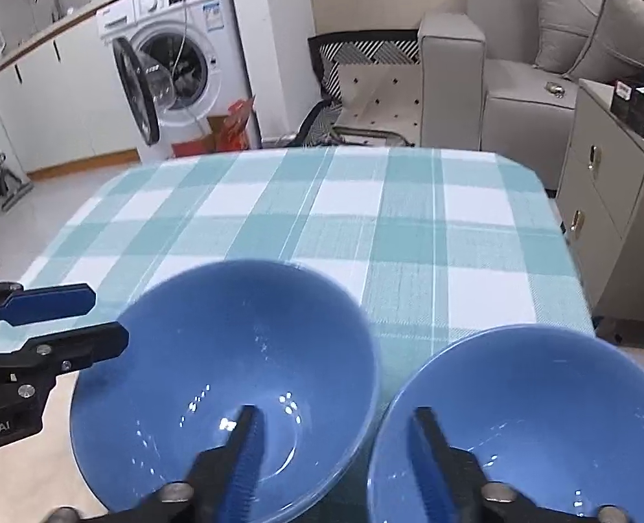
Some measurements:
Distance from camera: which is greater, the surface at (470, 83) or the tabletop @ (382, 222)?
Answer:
The surface at (470, 83).
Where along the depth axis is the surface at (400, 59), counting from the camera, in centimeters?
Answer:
169.5 centimeters.
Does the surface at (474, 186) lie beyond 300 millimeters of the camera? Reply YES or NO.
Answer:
YES.
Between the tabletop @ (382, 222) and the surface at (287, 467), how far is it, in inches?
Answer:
10.9 inches.
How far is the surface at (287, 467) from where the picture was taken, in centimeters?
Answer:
21.1 centimeters.
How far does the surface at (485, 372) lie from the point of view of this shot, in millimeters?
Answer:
193 millimeters.
